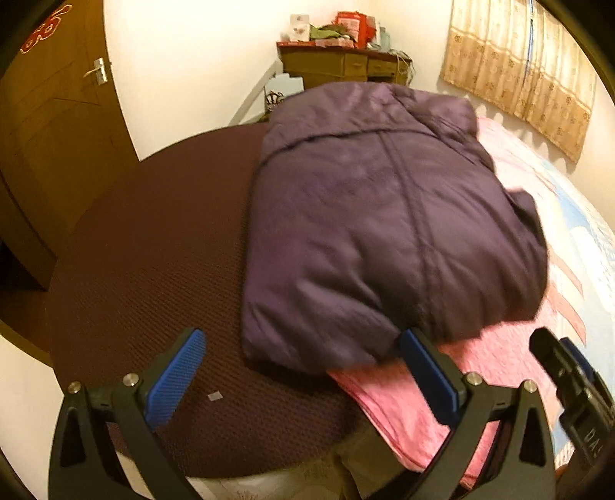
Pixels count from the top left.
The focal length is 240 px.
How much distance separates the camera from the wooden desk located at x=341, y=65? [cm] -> About 104.7 centimeters.
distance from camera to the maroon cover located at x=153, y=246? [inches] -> Depth: 9.8 inches.
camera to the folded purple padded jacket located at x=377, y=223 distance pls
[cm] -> 11.9 centimeters.
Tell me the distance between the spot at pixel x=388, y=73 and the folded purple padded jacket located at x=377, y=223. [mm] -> I'd say 2020 millimeters.
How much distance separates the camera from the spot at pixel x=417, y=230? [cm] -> It's 11.0 centimeters away.
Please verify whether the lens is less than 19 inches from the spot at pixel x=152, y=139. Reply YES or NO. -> NO
